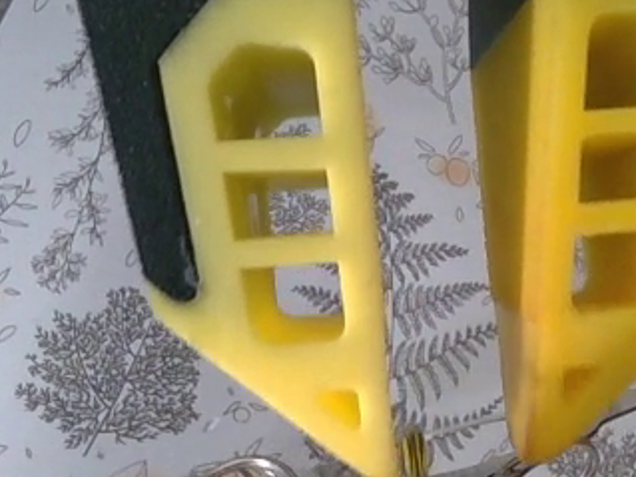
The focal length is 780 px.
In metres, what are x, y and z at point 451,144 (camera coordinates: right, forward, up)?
(0.060, 0.344, 0.042)

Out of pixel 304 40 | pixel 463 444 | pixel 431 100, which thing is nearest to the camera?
pixel 304 40

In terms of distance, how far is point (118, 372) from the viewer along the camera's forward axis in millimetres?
294

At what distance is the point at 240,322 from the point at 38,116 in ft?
0.827

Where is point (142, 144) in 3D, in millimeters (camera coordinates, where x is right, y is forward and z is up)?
(-18, 82, 10)

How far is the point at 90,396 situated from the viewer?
0.952 ft

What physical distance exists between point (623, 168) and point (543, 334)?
2.2 cm

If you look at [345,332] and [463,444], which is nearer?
[345,332]

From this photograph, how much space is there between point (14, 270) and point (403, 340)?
149 mm

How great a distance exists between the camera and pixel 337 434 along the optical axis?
92 millimetres

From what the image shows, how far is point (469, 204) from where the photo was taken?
338 mm

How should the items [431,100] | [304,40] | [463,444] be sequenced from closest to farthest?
[304,40] → [463,444] → [431,100]

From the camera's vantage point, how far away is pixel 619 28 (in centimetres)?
7.9

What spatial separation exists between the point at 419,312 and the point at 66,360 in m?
0.136

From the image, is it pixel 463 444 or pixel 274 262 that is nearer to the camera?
pixel 274 262

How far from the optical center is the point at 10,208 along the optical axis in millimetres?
302

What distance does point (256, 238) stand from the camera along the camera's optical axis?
87 millimetres

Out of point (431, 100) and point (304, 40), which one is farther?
point (431, 100)

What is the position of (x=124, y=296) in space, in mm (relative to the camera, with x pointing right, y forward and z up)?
(-71, 301, -22)

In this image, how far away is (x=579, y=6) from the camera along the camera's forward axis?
3.00 inches

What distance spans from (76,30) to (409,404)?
0.658ft

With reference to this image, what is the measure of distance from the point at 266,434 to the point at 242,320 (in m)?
0.219

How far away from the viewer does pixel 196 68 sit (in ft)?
0.261
